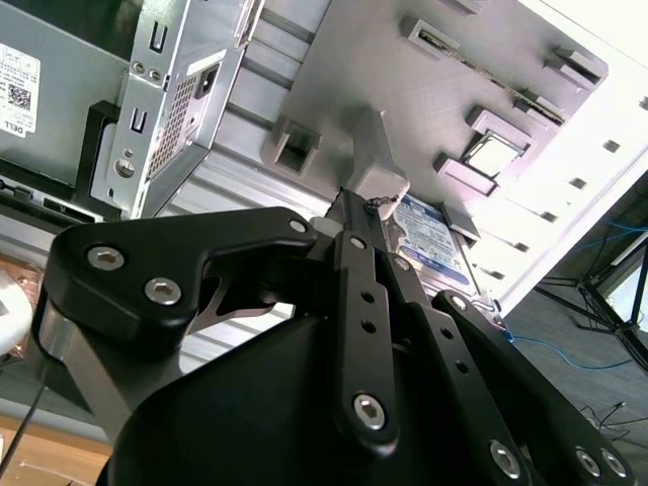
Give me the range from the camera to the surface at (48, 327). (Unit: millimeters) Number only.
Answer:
77
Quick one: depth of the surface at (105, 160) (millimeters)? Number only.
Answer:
192
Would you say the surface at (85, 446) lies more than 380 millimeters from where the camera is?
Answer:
Yes.
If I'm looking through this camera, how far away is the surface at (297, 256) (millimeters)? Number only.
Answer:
110
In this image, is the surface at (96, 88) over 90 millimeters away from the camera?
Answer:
Yes.
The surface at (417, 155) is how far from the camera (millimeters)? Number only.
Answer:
352
